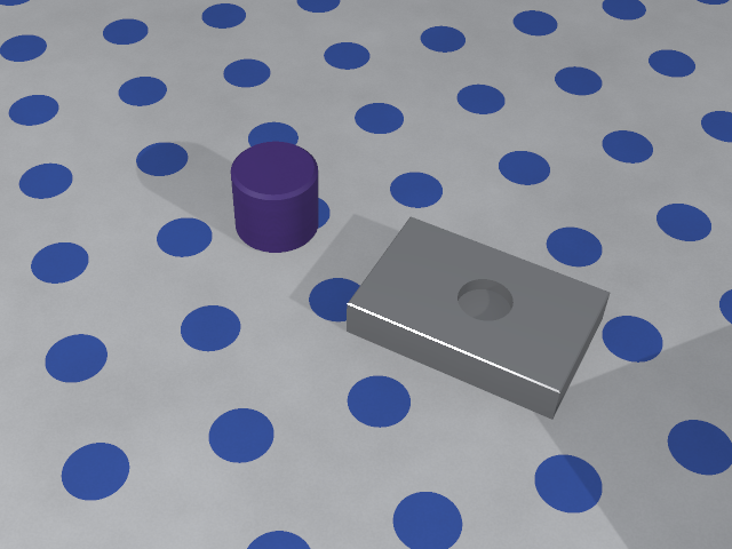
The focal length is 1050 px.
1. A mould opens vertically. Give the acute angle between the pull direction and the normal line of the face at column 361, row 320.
Approximately 90 degrees.
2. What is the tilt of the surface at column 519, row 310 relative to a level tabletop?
Approximately 1 degree.
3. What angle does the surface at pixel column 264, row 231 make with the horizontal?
Approximately 90 degrees.
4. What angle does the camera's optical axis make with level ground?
Approximately 47 degrees.
